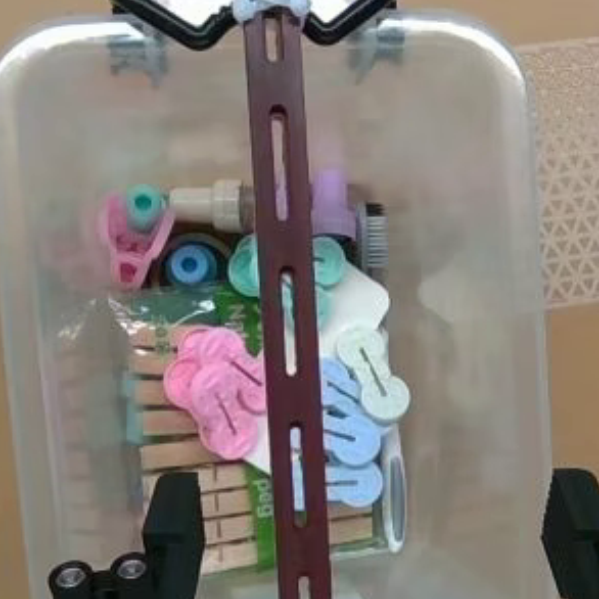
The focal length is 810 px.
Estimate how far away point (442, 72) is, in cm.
30.4
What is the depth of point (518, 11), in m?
0.446
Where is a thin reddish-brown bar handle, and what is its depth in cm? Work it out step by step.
Position in the image: (279, 227)
Edge pixels: (265, 345), (316, 342)
Size in the image = sqrt((316 - 265)^2 + (345 - 342)^2) = 51 px
True size ≈ 1.6 cm
Distance = focal length * true size / size in the image = 810 * 1.6 / 51 = 25.4 cm
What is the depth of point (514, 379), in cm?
30.9
